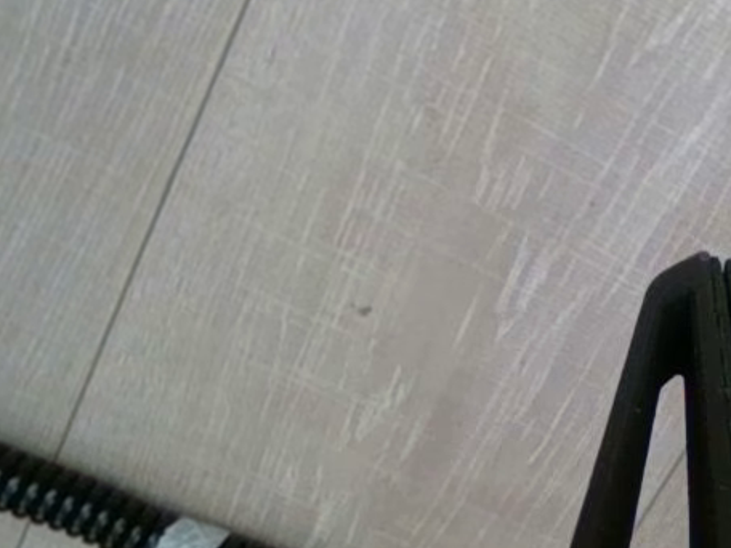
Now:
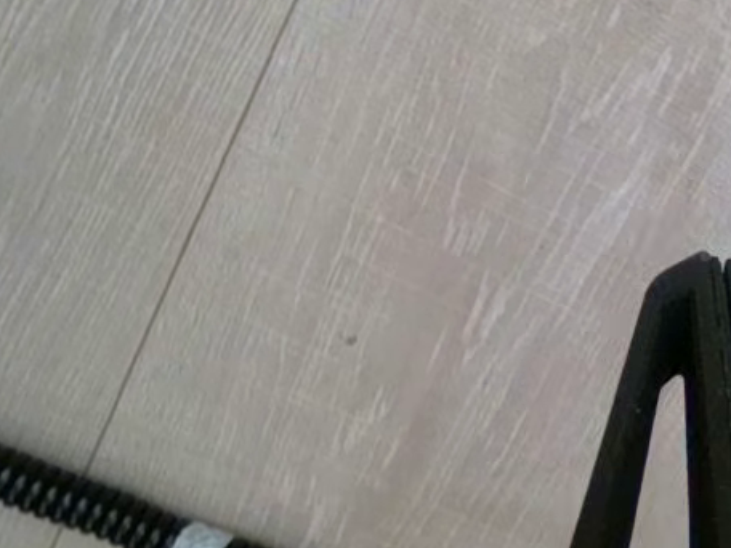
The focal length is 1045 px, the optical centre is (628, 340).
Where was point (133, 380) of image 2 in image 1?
[108, 353]
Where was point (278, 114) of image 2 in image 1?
[274, 36]
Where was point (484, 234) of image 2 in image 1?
[525, 187]
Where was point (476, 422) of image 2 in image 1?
[511, 407]
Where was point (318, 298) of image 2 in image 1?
[324, 260]
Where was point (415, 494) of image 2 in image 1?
[439, 488]
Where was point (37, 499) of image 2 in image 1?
out of view
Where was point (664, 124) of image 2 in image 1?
out of view
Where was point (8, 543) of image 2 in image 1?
out of view
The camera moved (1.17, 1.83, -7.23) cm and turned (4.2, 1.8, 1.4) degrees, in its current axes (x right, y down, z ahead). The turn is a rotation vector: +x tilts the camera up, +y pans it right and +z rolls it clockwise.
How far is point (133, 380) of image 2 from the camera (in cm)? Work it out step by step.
In image 1: (108, 353)
Lens distortion: small
With the camera's turn undone = (108, 353) rotated by (-4.2, -1.8, -1.4) degrees = (66, 444)
Parallax in x = 66 - 133 = -67 px
Pixels from centre = 66 - 628 = -562 px
Depth = (focal length × move right - pixels from centre × move ahead) / parallax = (1045 × 1.17 - (-562) × (-7.23)) / (-67) = (1222.65 - 4063.26) / (-67) = -2840.61 / (-67) = 42.4 cm
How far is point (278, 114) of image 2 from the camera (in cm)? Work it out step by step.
In image 1: (274, 36)
Lens distortion: small
With the camera's turn undone = (274, 36) rotated by (-4.2, -1.8, -1.4) degrees = (237, 124)
Parallax in x = 237 - 278 = -41 px
Pixels from centre = 237 - 628 = -391 px
Depth = (focal length × move right - pixels from centre × move ahead) / parallax = (1045 × 1.17 - (-391) × (-7.23)) / (-41) = (1222.65 - 2826.93) / (-41) = -1604.28 / (-41) = 39.1 cm
